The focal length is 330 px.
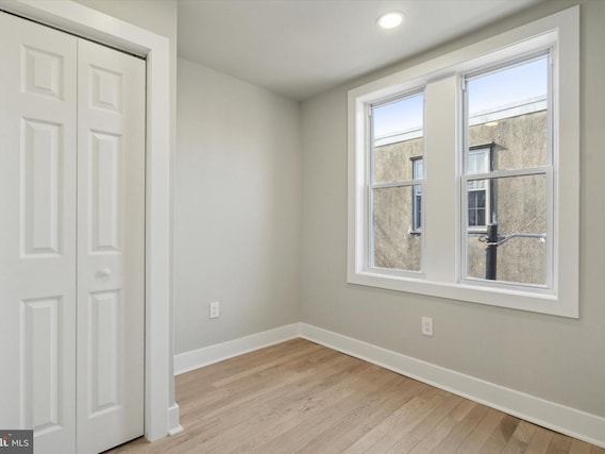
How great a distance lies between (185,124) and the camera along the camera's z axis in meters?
2.54

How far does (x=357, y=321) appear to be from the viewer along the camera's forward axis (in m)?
2.88

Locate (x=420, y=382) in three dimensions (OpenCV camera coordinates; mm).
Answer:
(858, 1130, 2394)

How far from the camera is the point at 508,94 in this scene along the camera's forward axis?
218cm

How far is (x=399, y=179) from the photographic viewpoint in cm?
276

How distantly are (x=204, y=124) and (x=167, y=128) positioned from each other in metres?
0.91

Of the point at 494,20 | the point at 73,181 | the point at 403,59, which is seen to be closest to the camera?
the point at 73,181

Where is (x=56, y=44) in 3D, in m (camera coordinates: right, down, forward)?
(-1.13, -0.84, 1.50)

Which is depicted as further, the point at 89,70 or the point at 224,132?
the point at 224,132

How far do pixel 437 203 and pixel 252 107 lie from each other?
181 cm

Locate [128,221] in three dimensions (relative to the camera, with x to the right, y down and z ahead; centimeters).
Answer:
(-91, -3, 170)

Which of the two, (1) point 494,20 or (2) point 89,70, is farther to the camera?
(1) point 494,20

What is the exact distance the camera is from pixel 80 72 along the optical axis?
1.55 metres

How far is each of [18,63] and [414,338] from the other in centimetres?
281

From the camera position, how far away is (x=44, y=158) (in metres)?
1.47

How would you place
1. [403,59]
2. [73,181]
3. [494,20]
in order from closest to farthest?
[73,181], [494,20], [403,59]

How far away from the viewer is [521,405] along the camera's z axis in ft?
6.44

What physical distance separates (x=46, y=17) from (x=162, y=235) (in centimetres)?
110

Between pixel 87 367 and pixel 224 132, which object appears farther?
pixel 224 132

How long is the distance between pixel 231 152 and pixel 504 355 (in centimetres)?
250

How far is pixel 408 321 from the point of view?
2531mm

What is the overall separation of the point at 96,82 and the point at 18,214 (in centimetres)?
72

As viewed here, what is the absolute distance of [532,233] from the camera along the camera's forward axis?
2057mm
